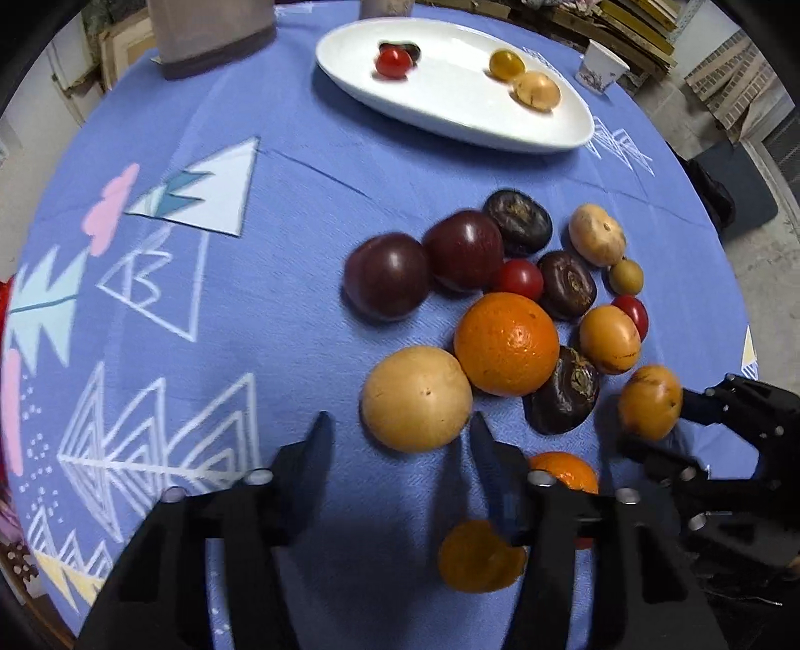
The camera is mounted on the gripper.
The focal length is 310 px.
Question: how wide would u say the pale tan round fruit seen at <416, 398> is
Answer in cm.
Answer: 4.5 centimeters

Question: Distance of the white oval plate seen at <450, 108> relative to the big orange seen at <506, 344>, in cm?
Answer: 20.1 centimeters

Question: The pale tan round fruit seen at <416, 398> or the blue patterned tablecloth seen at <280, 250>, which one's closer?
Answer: The pale tan round fruit

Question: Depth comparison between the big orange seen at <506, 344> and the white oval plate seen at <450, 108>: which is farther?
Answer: The white oval plate

